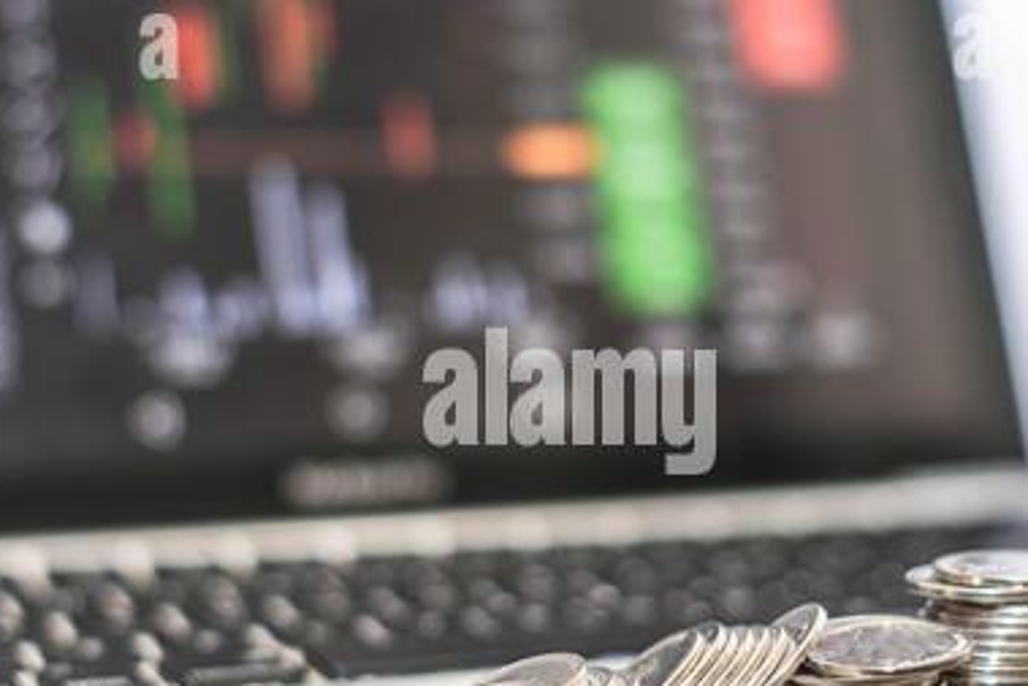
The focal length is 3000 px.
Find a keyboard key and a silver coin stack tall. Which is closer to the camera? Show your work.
Keyboard key: pixel (229, 668), depth ≈ 39.6 cm
Silver coin stack tall: pixel (1013, 646), depth ≈ 35.6 cm
Comparison: 35.6 < 39.6
Closer to the camera: silver coin stack tall
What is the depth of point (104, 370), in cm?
51.0
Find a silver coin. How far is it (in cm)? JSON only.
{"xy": [994, 592], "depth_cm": 35.8}
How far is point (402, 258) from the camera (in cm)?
53.0
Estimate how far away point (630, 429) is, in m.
0.54
